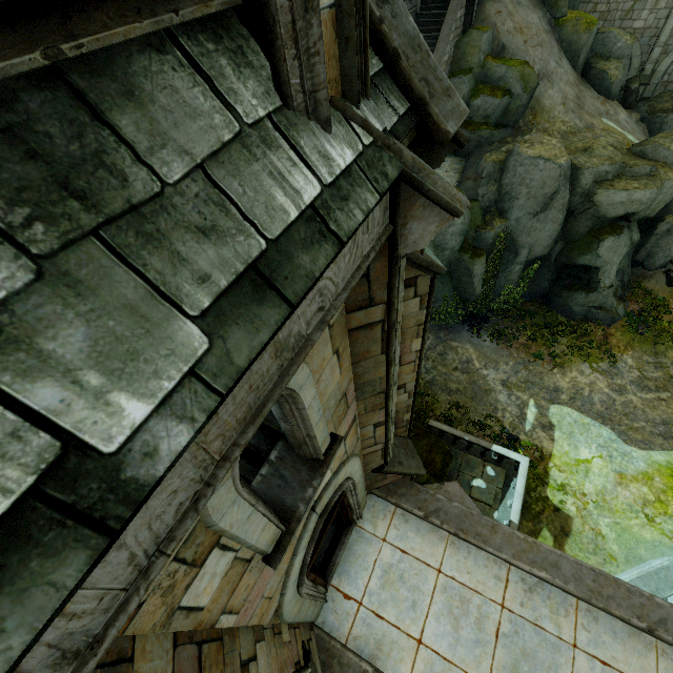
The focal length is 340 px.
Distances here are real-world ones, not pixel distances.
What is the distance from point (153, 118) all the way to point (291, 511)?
11.7 feet

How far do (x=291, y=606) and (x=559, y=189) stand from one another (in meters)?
17.9

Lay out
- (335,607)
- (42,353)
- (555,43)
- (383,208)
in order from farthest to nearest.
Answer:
1. (555,43)
2. (335,607)
3. (383,208)
4. (42,353)

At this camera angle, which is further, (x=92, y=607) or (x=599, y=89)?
(x=599, y=89)

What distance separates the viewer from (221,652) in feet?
9.34

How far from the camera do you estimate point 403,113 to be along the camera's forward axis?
3.78 meters

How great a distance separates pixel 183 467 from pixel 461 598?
8172mm

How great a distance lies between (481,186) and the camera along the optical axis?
1641cm

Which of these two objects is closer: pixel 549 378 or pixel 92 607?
pixel 92 607

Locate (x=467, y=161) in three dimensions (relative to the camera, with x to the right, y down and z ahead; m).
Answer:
(7.21, -9.64, 18.53)

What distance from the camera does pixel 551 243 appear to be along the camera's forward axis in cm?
1678

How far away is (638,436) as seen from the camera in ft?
47.6

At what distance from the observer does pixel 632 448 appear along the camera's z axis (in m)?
14.2

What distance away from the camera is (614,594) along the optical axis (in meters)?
6.66

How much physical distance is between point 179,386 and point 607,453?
59.8ft

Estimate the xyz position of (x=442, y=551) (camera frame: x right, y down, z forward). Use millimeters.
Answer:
(2382, 4848, 7586)

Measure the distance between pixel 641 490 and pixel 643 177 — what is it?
43.9 feet

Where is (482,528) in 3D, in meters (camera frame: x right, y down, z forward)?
(3.28, 4.33, 7.59)

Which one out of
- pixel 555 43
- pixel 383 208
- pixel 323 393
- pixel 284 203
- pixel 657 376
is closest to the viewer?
pixel 284 203

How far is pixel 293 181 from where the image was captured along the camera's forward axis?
166 centimetres

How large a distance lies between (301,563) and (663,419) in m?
18.2

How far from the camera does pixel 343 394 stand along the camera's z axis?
4129 mm
